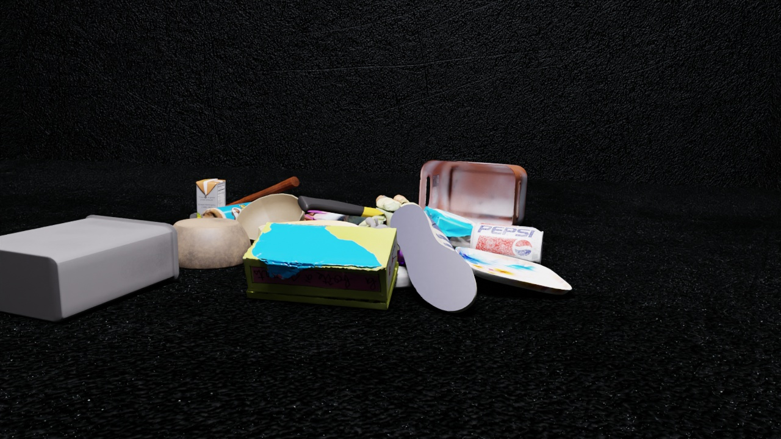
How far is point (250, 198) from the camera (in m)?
1.374
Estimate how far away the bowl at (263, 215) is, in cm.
121.7
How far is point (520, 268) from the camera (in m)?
0.976
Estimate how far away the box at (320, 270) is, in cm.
86.7
